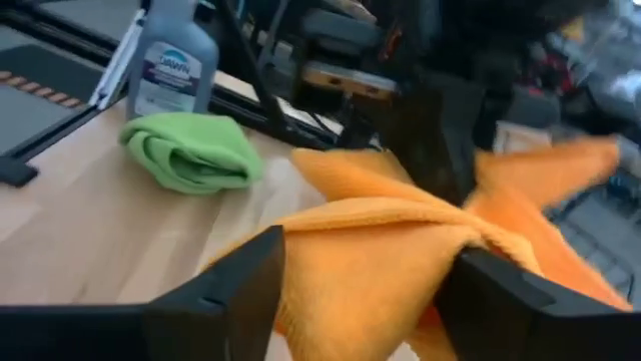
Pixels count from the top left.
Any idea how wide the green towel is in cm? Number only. 13.0
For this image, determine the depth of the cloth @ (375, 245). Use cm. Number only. 9.8
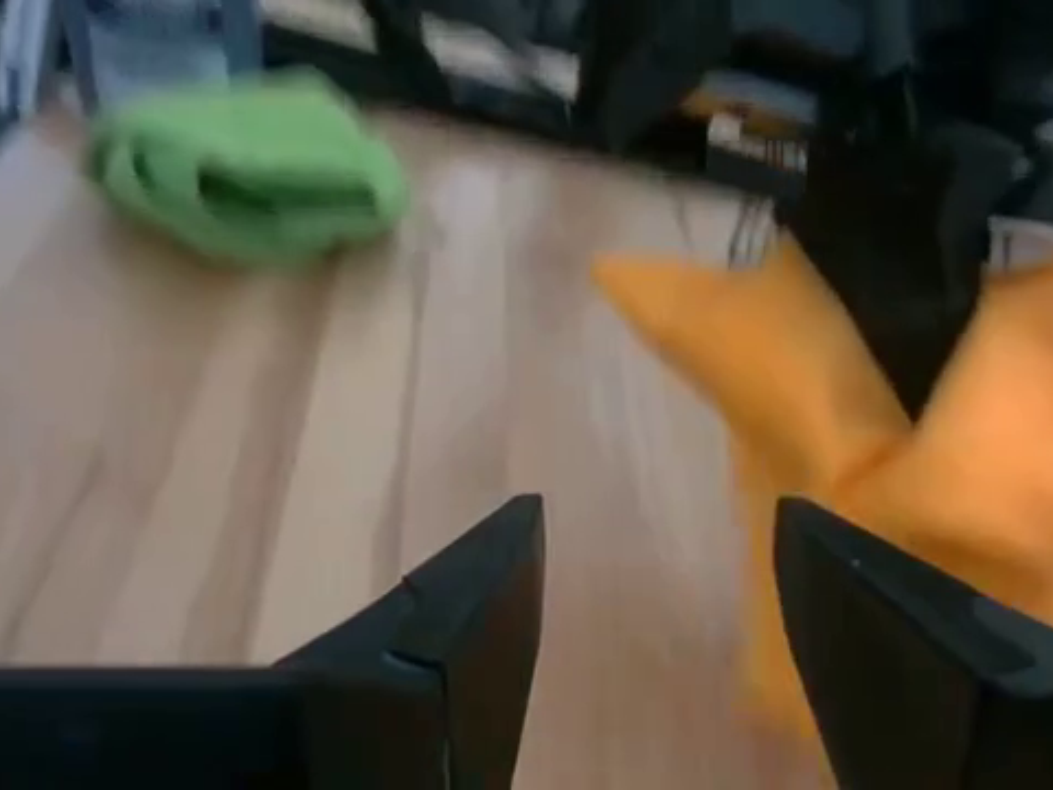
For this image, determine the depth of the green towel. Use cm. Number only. 33.7
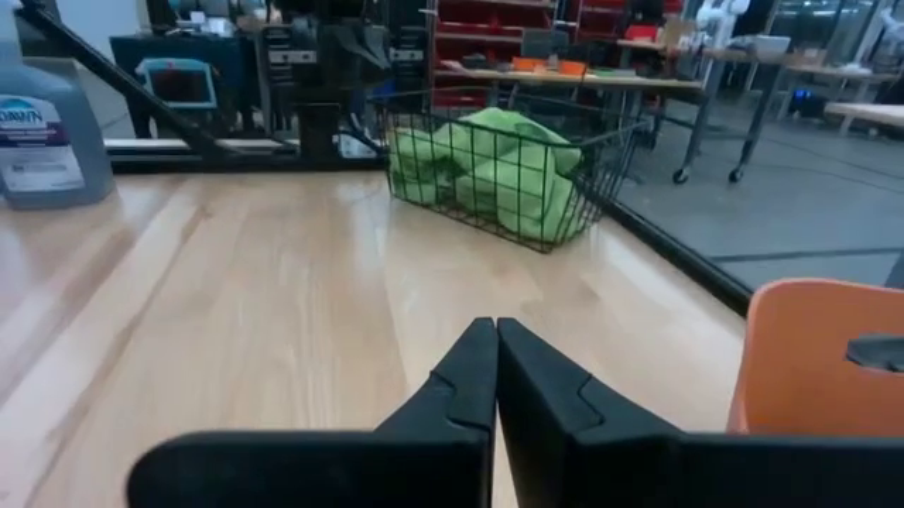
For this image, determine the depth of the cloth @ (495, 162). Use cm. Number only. 47.1
